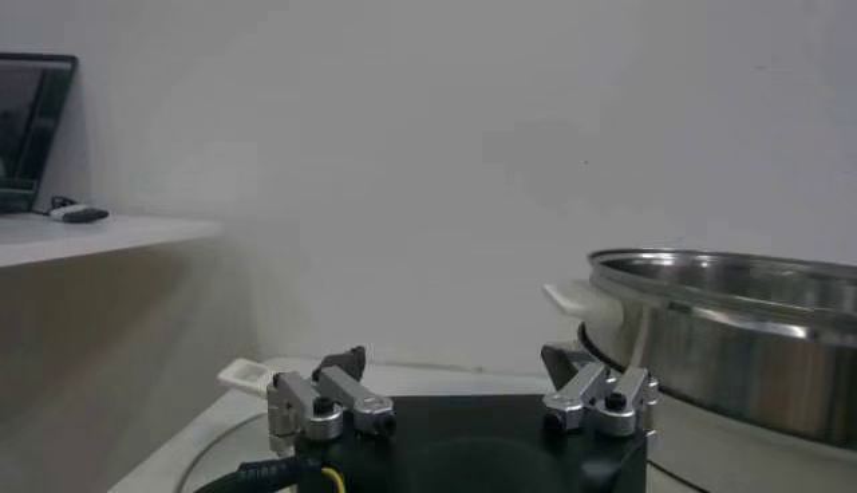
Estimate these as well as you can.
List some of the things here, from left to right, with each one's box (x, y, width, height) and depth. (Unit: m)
black monitor: [0, 54, 78, 159]; 0.631 m
stainless steel pot: [545, 249, 312, 212]; 0.248 m

